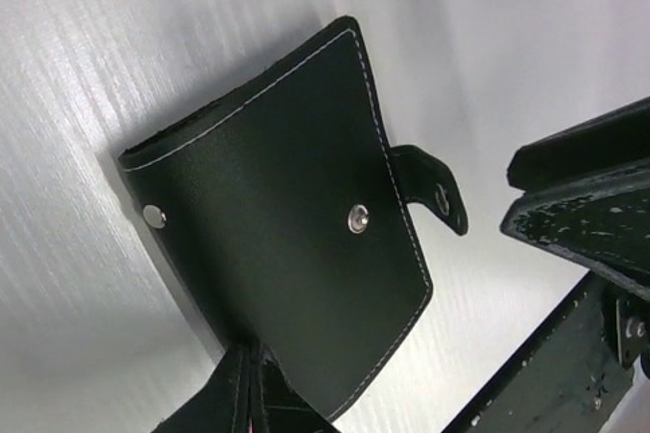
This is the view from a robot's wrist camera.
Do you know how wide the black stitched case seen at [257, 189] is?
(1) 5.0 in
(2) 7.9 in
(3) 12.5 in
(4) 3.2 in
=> 4
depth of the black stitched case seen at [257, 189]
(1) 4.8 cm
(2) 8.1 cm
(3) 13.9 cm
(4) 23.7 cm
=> 3
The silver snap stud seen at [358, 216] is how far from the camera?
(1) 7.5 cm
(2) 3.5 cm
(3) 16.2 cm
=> 3
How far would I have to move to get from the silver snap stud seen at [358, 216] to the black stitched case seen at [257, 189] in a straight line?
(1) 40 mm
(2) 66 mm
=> 1
